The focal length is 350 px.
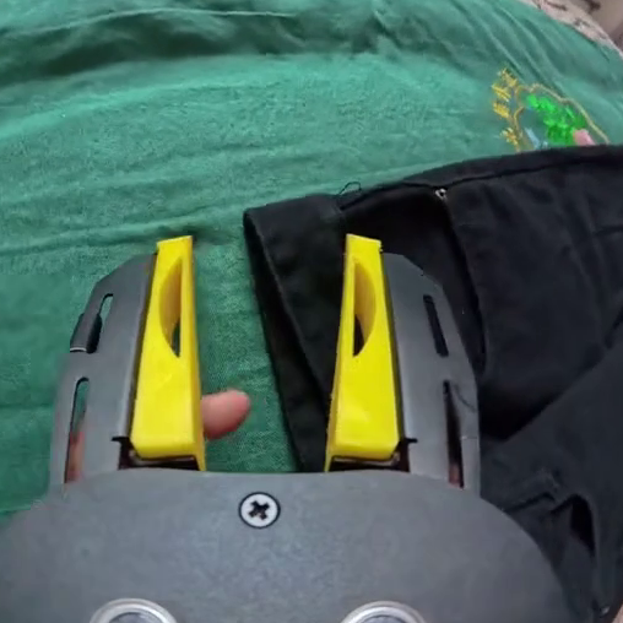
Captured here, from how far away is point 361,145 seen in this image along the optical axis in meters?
0.322

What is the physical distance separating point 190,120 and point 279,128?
8.7cm

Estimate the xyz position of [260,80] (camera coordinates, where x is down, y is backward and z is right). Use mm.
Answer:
(-247, -315, -50)

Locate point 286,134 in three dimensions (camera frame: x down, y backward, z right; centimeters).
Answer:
(-16.9, -30.2, -2.1)

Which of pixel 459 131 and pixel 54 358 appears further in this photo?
pixel 459 131

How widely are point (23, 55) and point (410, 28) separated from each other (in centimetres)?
53.0

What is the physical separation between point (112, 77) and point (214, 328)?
0.938 ft

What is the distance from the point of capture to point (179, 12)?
279mm

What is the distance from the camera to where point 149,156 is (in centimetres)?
26.0

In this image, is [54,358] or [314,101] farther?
[314,101]

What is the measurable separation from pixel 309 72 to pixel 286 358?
0.319 meters

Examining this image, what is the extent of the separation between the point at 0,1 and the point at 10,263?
0.388 m

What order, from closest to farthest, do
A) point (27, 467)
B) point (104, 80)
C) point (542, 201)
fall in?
point (27, 467) → point (104, 80) → point (542, 201)

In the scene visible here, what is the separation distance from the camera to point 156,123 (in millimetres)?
268

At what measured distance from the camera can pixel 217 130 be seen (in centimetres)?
28.3

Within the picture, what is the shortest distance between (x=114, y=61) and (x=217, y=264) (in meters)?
0.265

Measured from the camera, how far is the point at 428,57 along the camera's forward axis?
40.9 cm

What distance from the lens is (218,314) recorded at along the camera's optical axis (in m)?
0.258

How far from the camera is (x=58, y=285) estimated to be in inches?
8.68

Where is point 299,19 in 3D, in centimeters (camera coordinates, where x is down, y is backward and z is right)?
(-36.9, -33.9, -0.4)

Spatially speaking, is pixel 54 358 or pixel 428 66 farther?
pixel 428 66

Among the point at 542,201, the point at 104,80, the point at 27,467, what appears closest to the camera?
the point at 27,467

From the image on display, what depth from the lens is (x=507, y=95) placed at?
0.441 meters
